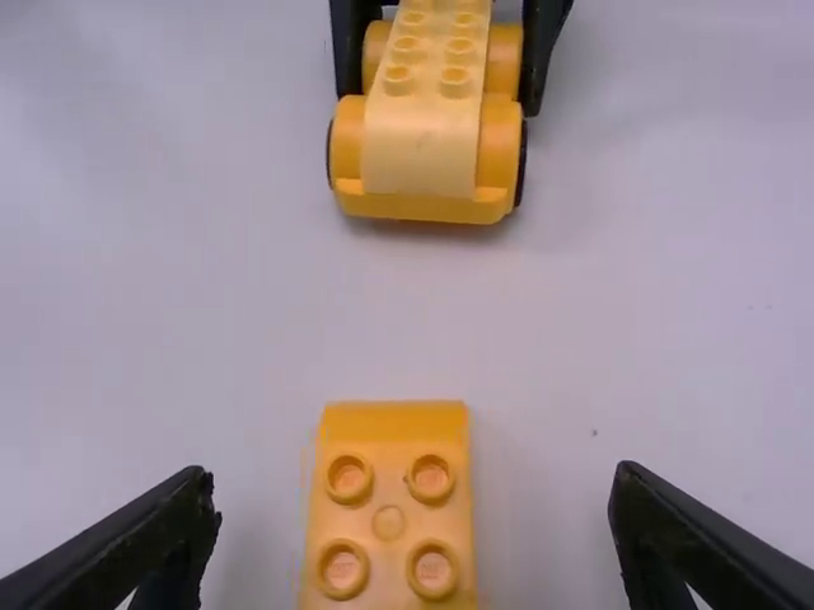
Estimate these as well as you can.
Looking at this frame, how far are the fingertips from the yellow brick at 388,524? 7 mm
